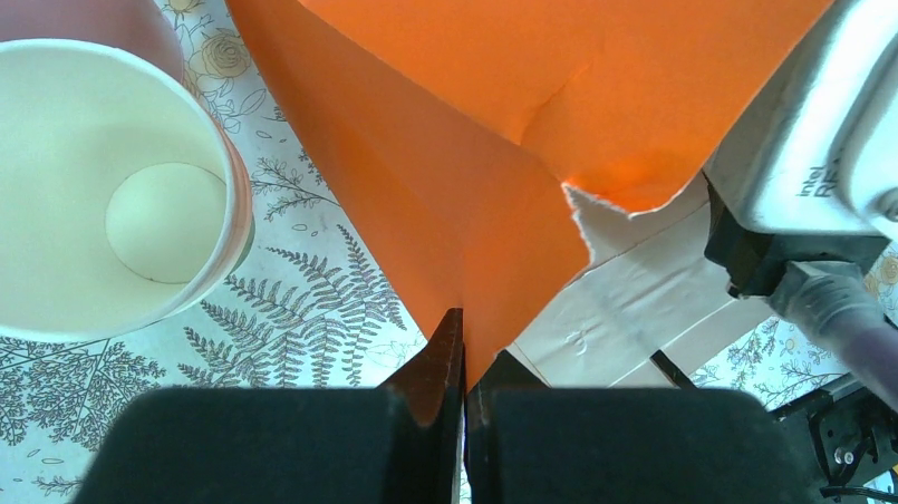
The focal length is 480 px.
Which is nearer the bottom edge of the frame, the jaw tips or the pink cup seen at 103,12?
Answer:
the jaw tips
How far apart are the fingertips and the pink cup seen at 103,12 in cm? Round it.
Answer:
19 cm
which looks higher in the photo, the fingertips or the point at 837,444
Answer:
the fingertips
